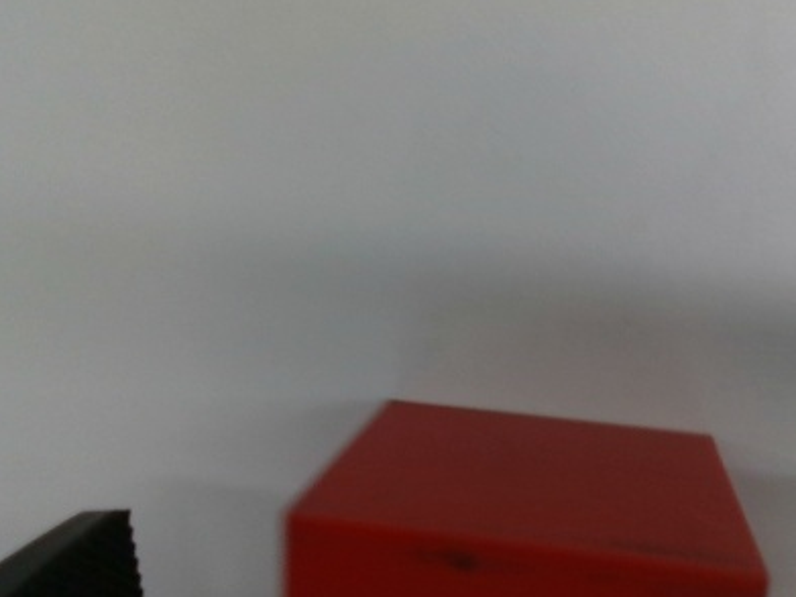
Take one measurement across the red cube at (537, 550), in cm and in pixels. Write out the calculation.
Real size ~ 6.0 cm
Edges: (286, 550), (758, 550)
Size in the image = 758 - 286 = 472 px
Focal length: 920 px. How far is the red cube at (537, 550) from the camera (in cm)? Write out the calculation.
Distance = focal length * real size / size in the image = 920 * 6.0 / 472 = 11.7 cm
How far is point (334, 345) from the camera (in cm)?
15.0
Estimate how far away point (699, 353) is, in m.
0.143
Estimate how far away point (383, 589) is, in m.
0.113
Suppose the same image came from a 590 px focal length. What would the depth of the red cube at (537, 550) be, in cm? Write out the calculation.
Distance = focal length * real size / size in the image = 590 * 6.0 / 472 = 7.5 cm
